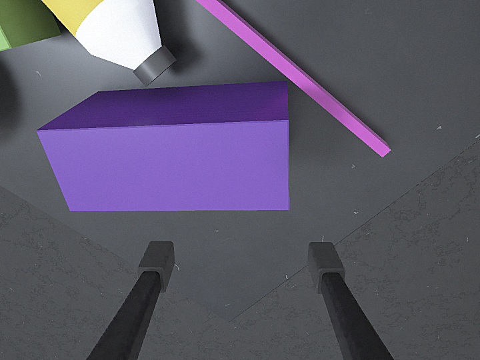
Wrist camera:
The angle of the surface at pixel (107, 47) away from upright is 55 degrees.
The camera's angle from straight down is 32 degrees.
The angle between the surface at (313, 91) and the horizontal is 0 degrees.
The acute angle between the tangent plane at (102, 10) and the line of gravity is 72 degrees.
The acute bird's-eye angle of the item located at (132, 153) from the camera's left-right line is 5 degrees.
